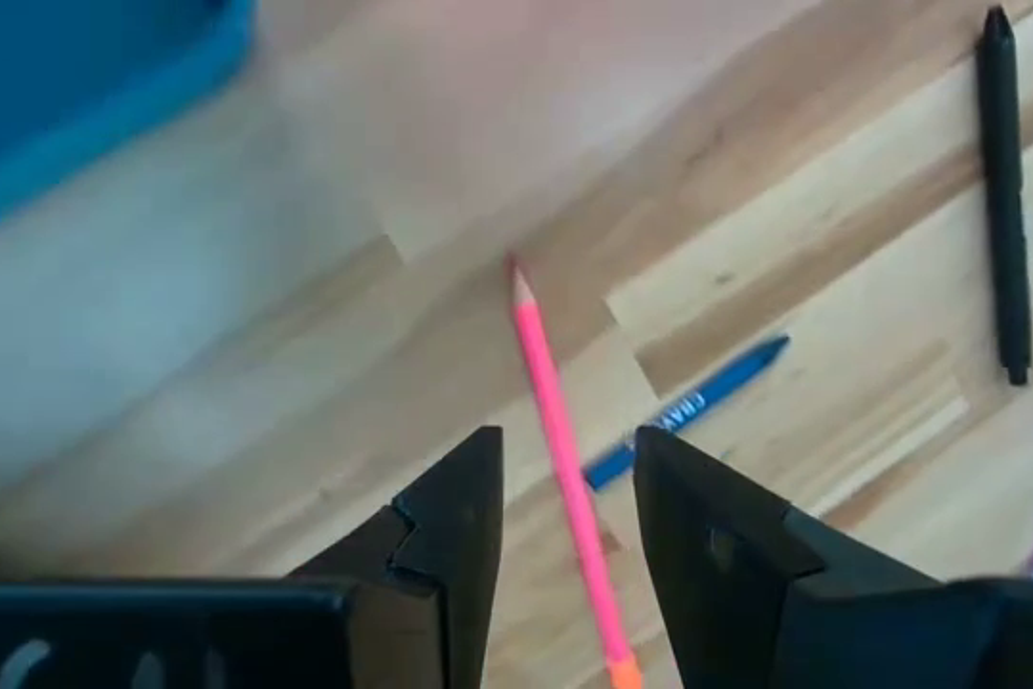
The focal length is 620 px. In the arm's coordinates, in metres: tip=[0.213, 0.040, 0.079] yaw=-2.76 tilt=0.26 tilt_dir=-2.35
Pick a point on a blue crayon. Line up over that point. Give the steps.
Blue crayon: pixel (701, 399)
Spot straight below the gripper: (485, 341)
Offset right in the picture ≈ 0.078 m
Offset up in the picture ≈ -0.027 m
Picture right, in the arm's axes = (cos(yaw), sin(yaw)) = (cos(-2.76), sin(-2.76)) = (-0.928, -0.372)
Picture up, in the arm's axes = (-sin(yaw), cos(yaw)) = (0.372, -0.928)
Move = offset right × picture right + offset up × picture up = 0.078 × (-0.928, -0.372) + (-0.027) × (0.372, -0.928) = (-0.082, -0.004) m
Goal = tip + move = (0.213, 0.040) + (-0.082, -0.004) = (0.131, 0.036) m
Distance to move = √((-0.082)² + (-0.004)²) = 0.082 m
Lined up before moving (within 0.02 m)? 0.082 ≥ 0.02, so no
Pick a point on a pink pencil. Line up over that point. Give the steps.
Pink pencil: pixel (553, 431)
Spot straight below the gripper: (485, 341)
Offset right in the picture ≈ 0.022 m
Offset up in the picture ≈ -0.033 m
Picture right, in the arm's axes = (cos(yaw), sin(yaw)) = (cos(-2.76), sin(-2.76)) = (-0.928, -0.372)
Picture up, in the arm's axes = (-sin(yaw), cos(yaw)) = (0.372, -0.928)
Move = offset right × picture right + offset up × picture up = 0.022 × (-0.928, -0.372) + (-0.033) × (0.372, -0.928) = (-0.033, 0.022) m
Goal = tip + move = (0.213, 0.040) + (-0.033, 0.022) = (0.180, 0.062) m
Distance to move = √((-0.033)² + 0.022²) = 0.040 m
Lined up before moving (within 0.02 m)? 0.040 ≥ 0.02, so no
